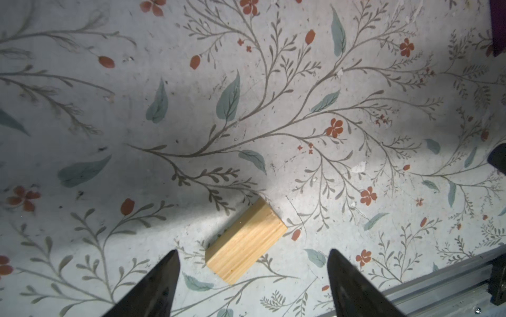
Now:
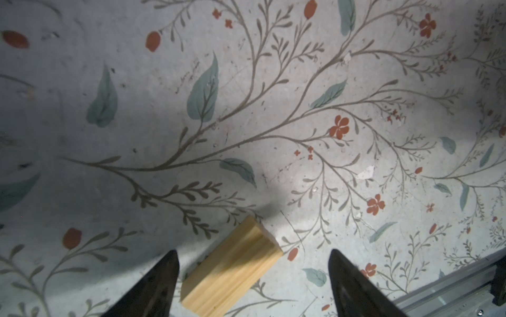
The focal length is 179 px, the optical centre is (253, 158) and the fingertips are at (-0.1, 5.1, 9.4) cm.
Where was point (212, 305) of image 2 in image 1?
[229, 268]
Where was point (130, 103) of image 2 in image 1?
[176, 106]
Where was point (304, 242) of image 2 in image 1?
[305, 224]
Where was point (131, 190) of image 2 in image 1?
[172, 172]
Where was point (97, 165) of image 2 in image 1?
[150, 151]
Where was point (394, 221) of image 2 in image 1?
[386, 212]
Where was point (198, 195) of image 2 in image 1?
[221, 178]
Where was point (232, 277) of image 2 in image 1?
[246, 246]
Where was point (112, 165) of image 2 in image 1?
[160, 151]
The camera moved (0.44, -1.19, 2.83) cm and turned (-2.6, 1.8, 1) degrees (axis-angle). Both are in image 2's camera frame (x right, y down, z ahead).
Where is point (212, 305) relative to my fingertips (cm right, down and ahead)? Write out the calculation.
Match in image 1: (229, 268)
Lens distortion: small
Corrected for the turn = (229, 268) rotated by (2.6, -1.8, -1) degrees = (226, 258)
Parallax in y = 258 - 305 = -47 px
Pixels from centre = 258 - 158 = 100 px
Depth = (focal length · move down - pixels from centre · move ahead) / parallax = (179 · (-1.19) - 100 · 2.83) / (-47) = (-213.01 - 283) / (-47) = -496.01 / (-47) = 10.6 cm
Right of the camera ≈ -2.5 cm
Down from the camera ≈ 8.1 cm
From the fingertips = (right, down, depth) - fingertips = (-2.5, 8.1, 10.6) - (-0.1, 5.1, 9.4) = (-2.4, 3.0, 1.2) cm
Is that point where the fingertips would close? no
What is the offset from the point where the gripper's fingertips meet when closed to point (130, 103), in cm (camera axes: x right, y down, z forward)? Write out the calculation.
Match in image 1: (176, 106)
Lens distortion: small
Corrected for the turn = (176, 106) rotated by (2.6, -1.8, -1) degrees = (167, 98)
Parallax in x = 167 - 130 = 37 px
Pixels from centre = 167 - 253 = -86 px
Depth = (focal length · move right - pixels from centre · move ahead) / parallax = (179 · 0.44 - (-86) · 2.83) / 37 = (78.76 - (-243.38)) / 37 = 322.14 / 37 = 8.7 cm
Right of the camera ≈ -6.0 cm
Down from the camera ≈ -2.5 cm
From the fingertips = (right, down, depth) - fingertips = (-6.0, -2.5, 8.7) - (-0.1, 5.1, 9.4) = (-5.9, -7.6, -0.7) cm
Is that point where the fingertips would close? no
